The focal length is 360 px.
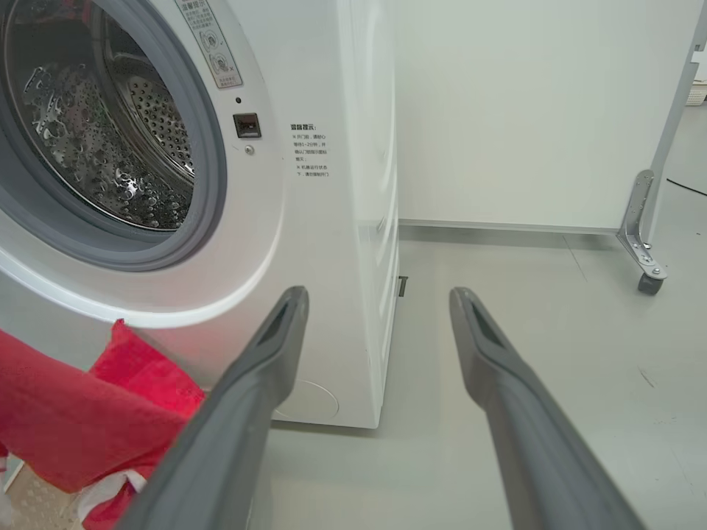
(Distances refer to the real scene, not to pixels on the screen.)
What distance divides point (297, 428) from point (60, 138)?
21.18 inches

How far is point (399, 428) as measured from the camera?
55.5 cm

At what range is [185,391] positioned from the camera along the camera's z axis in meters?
0.466

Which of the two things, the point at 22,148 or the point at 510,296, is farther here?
the point at 510,296

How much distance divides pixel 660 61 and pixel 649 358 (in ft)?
1.802

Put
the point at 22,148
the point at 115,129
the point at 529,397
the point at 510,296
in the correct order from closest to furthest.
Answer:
the point at 529,397, the point at 22,148, the point at 115,129, the point at 510,296

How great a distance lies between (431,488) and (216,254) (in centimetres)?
40.6

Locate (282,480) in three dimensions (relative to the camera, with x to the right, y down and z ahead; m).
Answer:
(-0.098, 0.297, 0.502)

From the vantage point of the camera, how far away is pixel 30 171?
0.434 metres

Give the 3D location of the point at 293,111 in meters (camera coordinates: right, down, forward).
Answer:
(-0.046, -0.118, 0.281)

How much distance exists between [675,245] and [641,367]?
50.9 cm

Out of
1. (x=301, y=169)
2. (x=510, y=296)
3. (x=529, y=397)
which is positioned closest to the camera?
(x=529, y=397)

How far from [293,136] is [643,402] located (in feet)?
2.157

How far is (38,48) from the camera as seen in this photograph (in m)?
0.469

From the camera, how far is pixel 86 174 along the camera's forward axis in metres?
0.532

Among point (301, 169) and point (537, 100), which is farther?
point (537, 100)

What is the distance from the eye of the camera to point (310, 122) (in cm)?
28.4

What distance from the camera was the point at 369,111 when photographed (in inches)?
14.06

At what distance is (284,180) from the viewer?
316 millimetres

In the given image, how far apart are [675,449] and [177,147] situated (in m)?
0.962

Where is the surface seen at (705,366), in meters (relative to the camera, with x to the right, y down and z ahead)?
(0.613, 0.178, 0.598)

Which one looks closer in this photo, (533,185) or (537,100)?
(537,100)

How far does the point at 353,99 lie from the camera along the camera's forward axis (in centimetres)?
28.5
